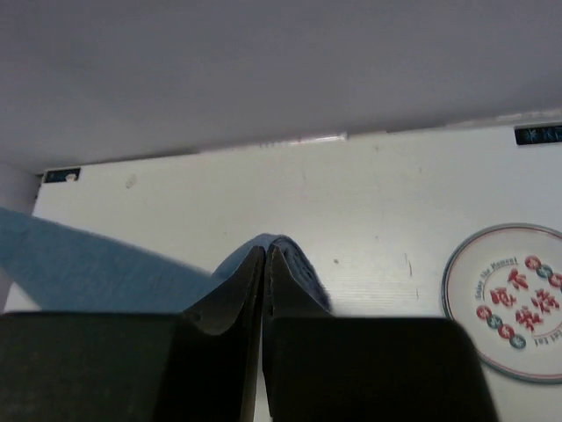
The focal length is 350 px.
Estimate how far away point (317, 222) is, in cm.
57.7
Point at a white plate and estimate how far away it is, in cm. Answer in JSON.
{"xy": [502, 277], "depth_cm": 47.0}
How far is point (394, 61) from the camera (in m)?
0.461
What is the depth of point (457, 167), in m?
0.540
